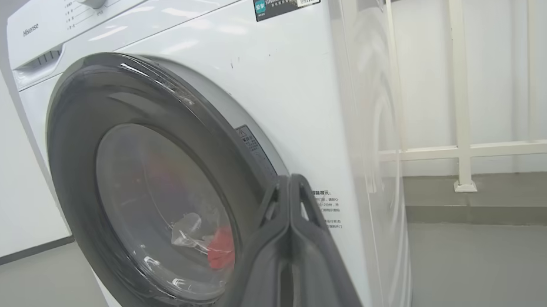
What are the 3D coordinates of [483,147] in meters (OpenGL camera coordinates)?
(0.766, 0.021, -1.018)

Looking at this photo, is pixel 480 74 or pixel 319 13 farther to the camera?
pixel 480 74

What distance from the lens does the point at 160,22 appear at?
1.042 feet

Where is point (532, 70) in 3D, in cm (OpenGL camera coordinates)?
(86.4, 27.8, -92.0)

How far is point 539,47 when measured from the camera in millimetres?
925

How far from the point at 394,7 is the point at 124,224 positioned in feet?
3.77

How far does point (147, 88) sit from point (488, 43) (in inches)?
45.96

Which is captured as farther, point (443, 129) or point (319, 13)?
point (443, 129)

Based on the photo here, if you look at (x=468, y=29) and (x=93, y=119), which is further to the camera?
(x=468, y=29)

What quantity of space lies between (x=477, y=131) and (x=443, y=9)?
47.1 centimetres

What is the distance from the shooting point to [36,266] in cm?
149.2

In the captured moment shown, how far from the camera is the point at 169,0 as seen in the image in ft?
1.00

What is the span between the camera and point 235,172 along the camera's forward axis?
0.29 m

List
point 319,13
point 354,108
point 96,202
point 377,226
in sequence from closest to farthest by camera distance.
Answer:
point 319,13 → point 354,108 → point 377,226 → point 96,202

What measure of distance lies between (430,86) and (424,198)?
1.423 ft

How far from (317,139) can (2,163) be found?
2057 millimetres

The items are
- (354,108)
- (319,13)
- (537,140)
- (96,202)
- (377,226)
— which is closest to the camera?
(319,13)

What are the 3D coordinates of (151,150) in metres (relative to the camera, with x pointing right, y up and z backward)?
(-0.186, 0.004, -0.443)

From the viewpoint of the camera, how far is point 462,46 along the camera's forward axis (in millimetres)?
976

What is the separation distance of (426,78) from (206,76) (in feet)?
3.41

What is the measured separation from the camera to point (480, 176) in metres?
1.15

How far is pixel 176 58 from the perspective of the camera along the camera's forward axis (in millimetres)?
324

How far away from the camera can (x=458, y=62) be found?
98.2cm
